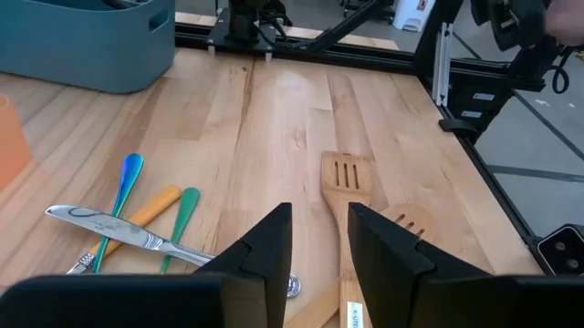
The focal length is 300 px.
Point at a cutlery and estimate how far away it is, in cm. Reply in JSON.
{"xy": [132, 164], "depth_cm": 30.5}
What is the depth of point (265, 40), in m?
0.574
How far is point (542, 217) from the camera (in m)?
1.585
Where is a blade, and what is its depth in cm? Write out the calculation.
Pixel: (106, 224)
Opposite edges: (51, 207), (162, 243)
Apparent span = sqrt((162 - 51)**2 + (243 - 207)**2) = 117 px
Physical span ~ 10.6 cm
Distance = focal length * physical span / apparent span = 300 * 10.6 / 117 = 27.2 cm
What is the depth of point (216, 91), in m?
0.465
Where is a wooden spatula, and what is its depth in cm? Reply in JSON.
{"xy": [345, 177], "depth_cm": 36.2}
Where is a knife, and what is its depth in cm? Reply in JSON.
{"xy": [169, 195], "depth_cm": 30.0}
